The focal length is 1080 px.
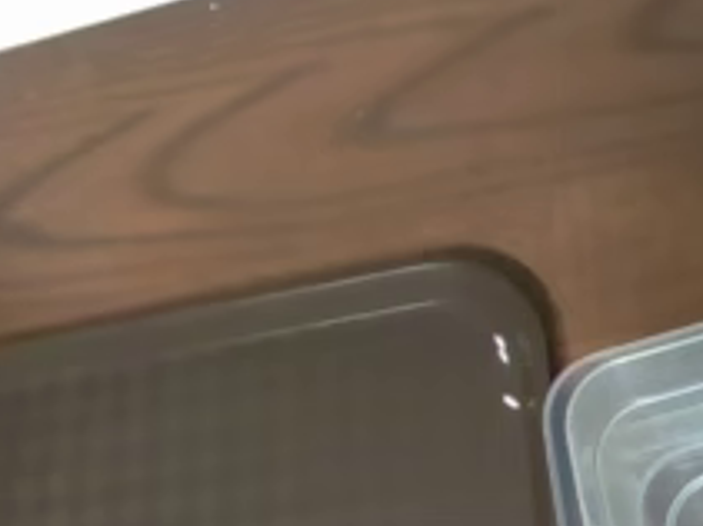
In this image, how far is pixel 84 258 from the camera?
1.756 feet

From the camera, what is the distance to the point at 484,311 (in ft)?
1.432

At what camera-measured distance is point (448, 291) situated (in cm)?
44.6

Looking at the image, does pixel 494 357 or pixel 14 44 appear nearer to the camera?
pixel 494 357

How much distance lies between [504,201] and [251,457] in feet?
0.493

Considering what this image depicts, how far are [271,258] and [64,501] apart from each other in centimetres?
13.6

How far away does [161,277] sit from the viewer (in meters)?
0.513

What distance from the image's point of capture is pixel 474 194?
1.527ft

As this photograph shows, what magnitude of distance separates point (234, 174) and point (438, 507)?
193mm

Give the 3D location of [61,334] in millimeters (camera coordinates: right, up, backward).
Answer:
(-129, -33, -516)

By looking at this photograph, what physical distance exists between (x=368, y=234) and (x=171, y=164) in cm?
11.5

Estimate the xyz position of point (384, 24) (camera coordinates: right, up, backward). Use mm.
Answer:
(18, 113, -524)

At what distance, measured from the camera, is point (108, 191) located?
54.7 cm

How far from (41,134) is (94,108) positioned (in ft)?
0.102

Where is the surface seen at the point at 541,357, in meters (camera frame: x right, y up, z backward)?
(0.075, -0.037, -0.418)

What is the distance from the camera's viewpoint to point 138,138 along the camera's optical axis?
0.554 meters

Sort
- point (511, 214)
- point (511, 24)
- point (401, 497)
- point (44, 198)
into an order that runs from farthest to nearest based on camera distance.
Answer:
point (44, 198), point (511, 24), point (511, 214), point (401, 497)

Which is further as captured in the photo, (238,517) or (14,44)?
(14,44)

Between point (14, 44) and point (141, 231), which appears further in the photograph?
point (14, 44)

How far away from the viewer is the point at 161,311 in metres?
0.504

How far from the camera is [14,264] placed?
55.1 centimetres

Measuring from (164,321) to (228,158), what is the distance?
0.085 metres

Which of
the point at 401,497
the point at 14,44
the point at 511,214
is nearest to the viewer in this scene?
the point at 401,497
